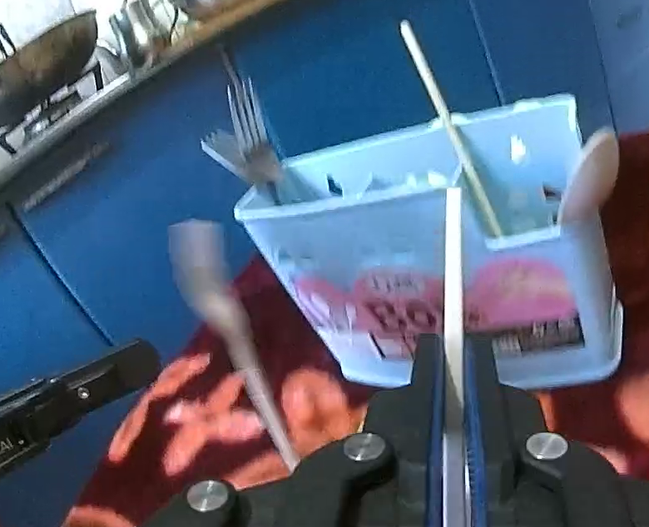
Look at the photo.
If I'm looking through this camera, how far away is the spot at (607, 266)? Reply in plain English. It's 9.3 inches away.
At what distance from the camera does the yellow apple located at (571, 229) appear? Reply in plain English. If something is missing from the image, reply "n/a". n/a
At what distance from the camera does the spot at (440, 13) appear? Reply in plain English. The spot at (440, 13) sits about 32.9 inches away.
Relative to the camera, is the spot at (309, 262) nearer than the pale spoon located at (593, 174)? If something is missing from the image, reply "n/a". No
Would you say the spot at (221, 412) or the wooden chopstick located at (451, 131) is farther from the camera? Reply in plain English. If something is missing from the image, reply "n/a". The spot at (221, 412) is the farther one.
